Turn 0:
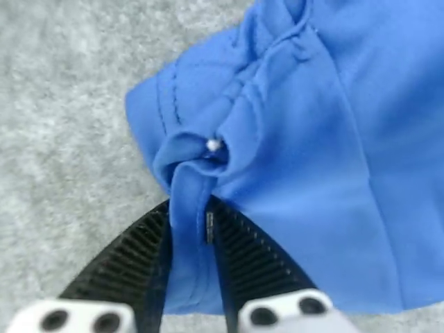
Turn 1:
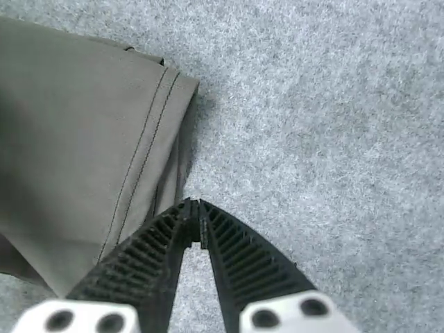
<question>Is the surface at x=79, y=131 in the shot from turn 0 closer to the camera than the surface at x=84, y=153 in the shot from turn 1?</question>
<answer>yes</answer>
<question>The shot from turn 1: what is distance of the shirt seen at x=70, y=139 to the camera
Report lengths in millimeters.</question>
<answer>191 millimeters</answer>
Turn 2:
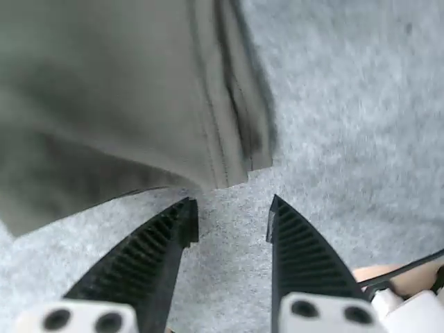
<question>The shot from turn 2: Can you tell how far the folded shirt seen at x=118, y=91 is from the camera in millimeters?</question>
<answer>185 millimeters</answer>
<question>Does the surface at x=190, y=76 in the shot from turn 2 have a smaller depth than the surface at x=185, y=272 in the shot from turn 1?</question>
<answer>yes</answer>
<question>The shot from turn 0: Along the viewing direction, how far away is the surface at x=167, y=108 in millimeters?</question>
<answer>104 millimeters</answer>
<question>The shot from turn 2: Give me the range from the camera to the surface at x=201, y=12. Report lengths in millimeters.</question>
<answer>167 millimeters</answer>
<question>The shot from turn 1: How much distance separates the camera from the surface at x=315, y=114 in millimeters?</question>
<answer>184 millimeters</answer>
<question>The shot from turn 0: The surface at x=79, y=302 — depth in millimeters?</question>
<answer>76 millimeters</answer>
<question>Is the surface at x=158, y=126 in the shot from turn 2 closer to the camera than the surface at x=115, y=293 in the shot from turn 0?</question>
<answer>no</answer>
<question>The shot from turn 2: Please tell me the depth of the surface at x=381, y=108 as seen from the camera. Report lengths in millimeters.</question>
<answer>182 millimeters</answer>
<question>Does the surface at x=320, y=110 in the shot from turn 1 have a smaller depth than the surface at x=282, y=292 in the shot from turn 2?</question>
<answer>no</answer>
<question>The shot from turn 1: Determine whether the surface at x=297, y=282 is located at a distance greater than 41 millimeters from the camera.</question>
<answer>yes</answer>
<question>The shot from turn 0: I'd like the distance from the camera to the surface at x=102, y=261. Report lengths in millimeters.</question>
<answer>92 millimeters</answer>
